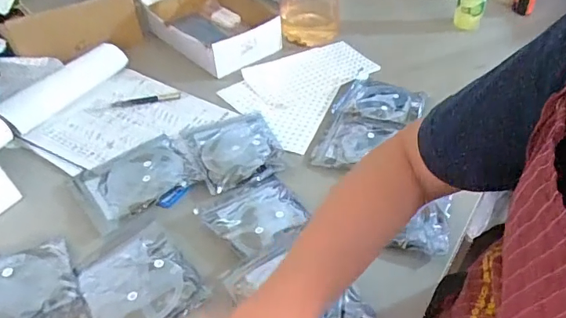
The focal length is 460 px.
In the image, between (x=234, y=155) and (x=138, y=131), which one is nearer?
(x=234, y=155)

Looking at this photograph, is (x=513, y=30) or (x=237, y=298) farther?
(x=513, y=30)

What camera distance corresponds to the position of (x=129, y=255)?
603 millimetres

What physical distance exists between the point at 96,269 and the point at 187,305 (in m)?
0.126

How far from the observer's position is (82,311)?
1.829 feet

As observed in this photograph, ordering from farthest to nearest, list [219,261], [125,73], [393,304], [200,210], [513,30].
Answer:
[513,30]
[125,73]
[200,210]
[219,261]
[393,304]

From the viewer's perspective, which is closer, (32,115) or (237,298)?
(237,298)

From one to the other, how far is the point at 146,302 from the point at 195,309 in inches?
2.16

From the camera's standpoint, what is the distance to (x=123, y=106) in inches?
32.72

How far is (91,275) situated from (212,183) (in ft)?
0.617

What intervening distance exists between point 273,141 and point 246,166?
0.236 ft

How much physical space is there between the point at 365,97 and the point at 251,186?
10.59 inches

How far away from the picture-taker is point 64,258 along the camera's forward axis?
2.004 ft

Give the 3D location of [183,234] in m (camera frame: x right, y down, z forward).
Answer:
(-0.122, 0.097, 0.618)

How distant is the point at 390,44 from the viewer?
37.62 inches

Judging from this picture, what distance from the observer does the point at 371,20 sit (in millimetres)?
1009

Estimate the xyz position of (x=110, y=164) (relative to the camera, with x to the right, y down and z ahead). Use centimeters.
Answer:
(-24.7, 0.9, 73.5)

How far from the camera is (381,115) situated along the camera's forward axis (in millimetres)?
765

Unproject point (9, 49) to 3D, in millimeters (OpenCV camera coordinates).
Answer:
(-449, -182, 882)

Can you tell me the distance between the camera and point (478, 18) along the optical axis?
0.957 m

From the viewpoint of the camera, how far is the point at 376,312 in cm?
51.4

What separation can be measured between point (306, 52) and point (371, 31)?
0.558 feet

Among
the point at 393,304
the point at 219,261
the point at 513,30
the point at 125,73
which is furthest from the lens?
the point at 513,30
